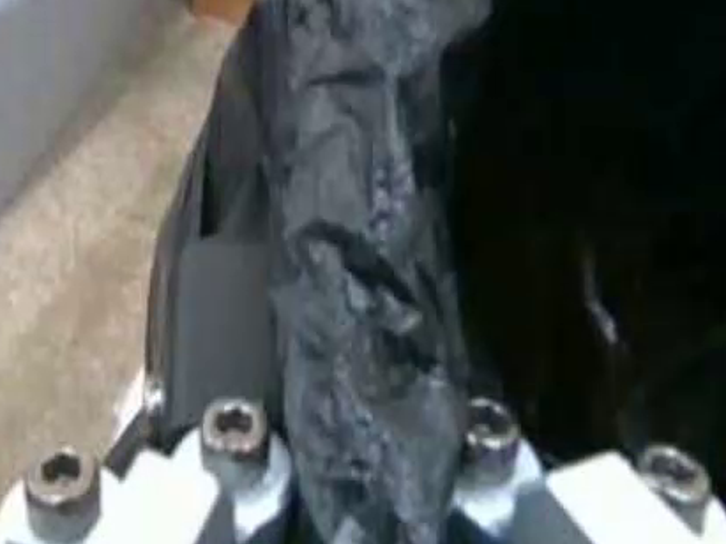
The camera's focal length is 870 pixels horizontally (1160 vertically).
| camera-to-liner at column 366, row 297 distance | 10.6 centimetres |
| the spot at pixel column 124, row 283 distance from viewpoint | 69.9 centimetres |
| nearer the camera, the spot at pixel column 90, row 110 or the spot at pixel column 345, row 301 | the spot at pixel column 345, row 301 |
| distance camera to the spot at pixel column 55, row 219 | 71.8 centimetres |
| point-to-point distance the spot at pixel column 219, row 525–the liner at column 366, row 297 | 2.8 centimetres |
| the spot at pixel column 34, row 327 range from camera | 64.9 centimetres |
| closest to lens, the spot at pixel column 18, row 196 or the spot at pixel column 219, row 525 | the spot at pixel column 219, row 525 |
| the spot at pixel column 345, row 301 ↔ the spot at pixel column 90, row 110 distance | 76.1 centimetres |
